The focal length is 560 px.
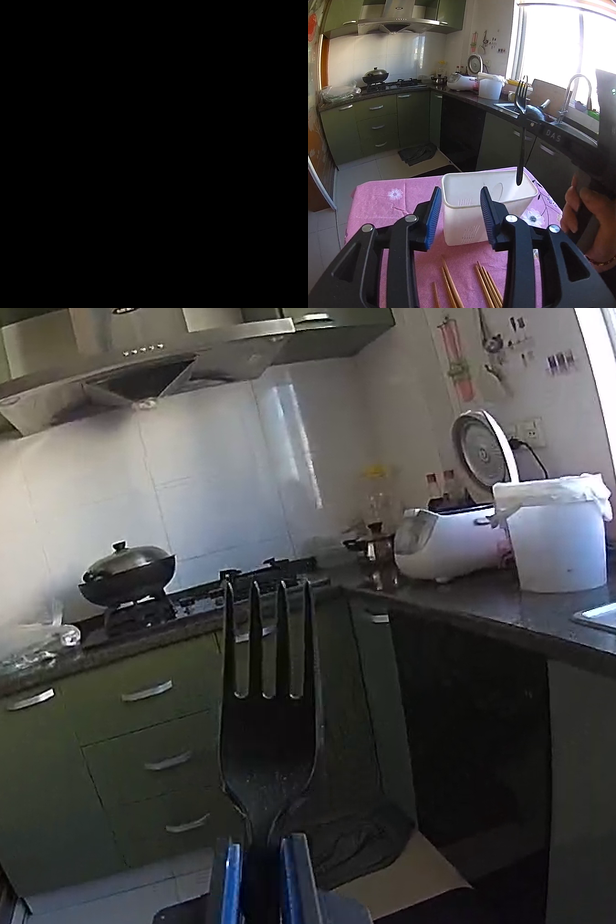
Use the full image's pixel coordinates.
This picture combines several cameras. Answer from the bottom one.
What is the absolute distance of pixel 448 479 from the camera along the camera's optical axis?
1787 millimetres

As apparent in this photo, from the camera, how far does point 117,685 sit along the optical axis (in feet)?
4.96

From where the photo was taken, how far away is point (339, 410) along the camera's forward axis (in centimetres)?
217.5

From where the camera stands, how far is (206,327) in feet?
6.43

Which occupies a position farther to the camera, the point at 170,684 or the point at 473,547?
the point at 170,684

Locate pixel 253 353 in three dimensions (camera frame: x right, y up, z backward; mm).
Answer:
(-161, 901, -1760)

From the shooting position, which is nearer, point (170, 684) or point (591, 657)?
point (591, 657)

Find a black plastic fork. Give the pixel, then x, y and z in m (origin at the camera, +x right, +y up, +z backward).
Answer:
[267,705], at (-0.010, -0.022, -0.138)

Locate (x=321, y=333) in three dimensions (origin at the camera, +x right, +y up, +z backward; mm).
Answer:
(68, 984, -1772)

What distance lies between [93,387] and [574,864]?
181.4cm

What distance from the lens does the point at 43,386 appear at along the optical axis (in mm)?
1447

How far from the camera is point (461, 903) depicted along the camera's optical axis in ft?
4.20

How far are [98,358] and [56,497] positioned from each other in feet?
2.02

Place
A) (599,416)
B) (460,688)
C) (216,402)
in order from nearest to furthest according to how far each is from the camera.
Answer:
(460,688), (599,416), (216,402)

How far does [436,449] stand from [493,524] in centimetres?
79.7

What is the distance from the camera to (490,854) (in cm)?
114.5

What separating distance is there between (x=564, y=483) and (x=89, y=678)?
1283 mm

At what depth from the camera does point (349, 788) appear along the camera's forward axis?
177.9 cm
